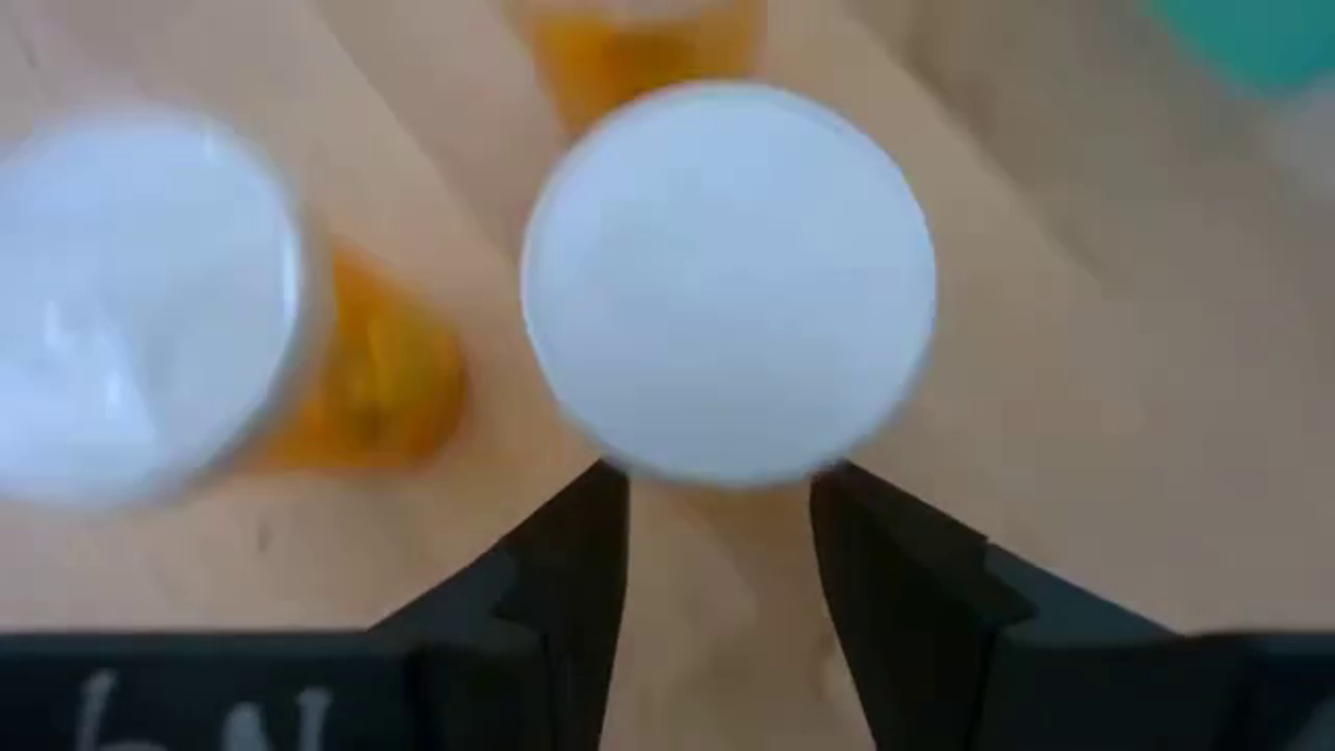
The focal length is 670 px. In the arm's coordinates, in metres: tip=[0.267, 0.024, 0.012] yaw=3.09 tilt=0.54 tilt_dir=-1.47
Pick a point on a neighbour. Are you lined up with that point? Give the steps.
Neighbour: at (136, 303)
Going straight down, the gripper lands at: (733, 489)
Error right in the picture ≈ -0.067 m
Error up in the picture ≈ 0.020 m
Picture right, in the arm's axes = (cos(yaw), sin(yaw)) = (cos(3.09), sin(3.09)) = (-0.999, 0.052)
Picture up, in the arm's axes = (-sin(yaw), cos(yaw)) = (-0.052, -0.999)
Move = error right × picture right + error up × picture up = -0.067 × (-0.999, 0.052) + 0.020 × (-0.052, -0.999) = (0.066, -0.023) m
New position = tip + move = (0.267, 0.024) + (0.066, -0.023) = (0.333, 0.001) m
Length of the move = √(0.066² + (-0.023)²) = 0.070 m
Lined up (within 0.02 m)? 0.070 ≥ 0.02, so no
